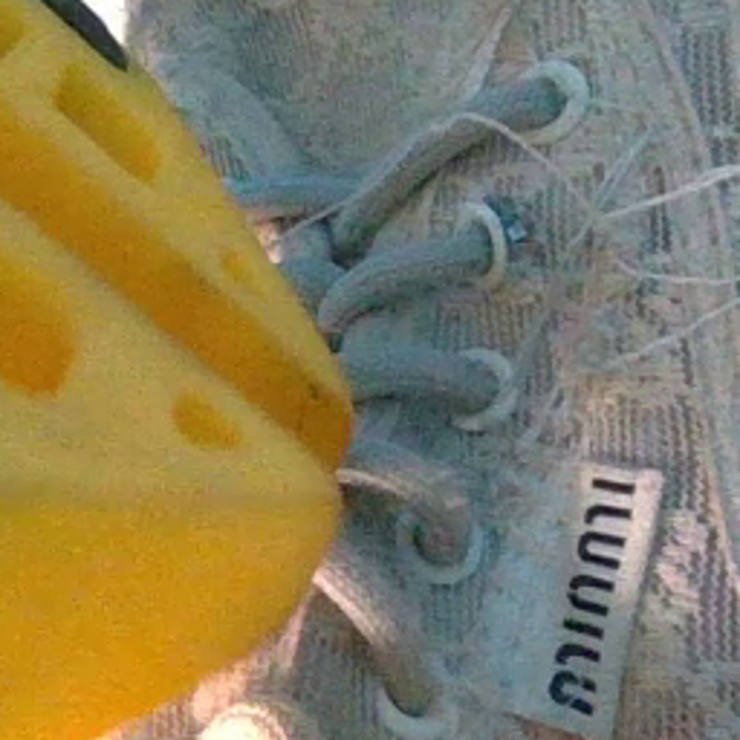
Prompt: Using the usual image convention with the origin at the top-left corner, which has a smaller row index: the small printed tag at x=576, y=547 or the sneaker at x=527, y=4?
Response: The sneaker

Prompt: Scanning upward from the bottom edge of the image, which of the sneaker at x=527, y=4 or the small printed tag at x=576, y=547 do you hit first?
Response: The small printed tag

